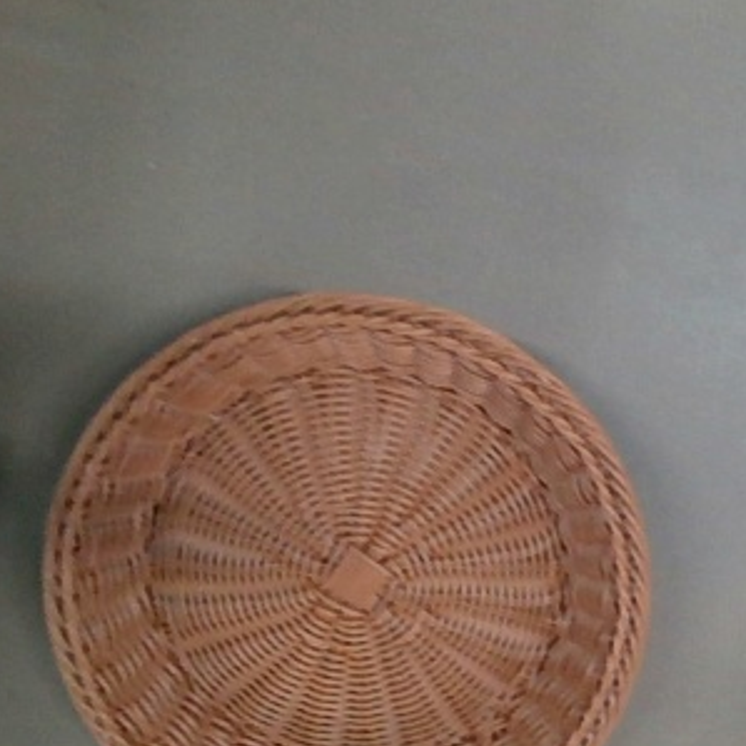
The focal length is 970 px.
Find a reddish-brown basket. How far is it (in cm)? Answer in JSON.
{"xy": [345, 567], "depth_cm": 50.5}
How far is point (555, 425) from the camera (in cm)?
45.3
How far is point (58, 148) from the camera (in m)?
0.474
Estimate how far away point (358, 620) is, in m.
0.514
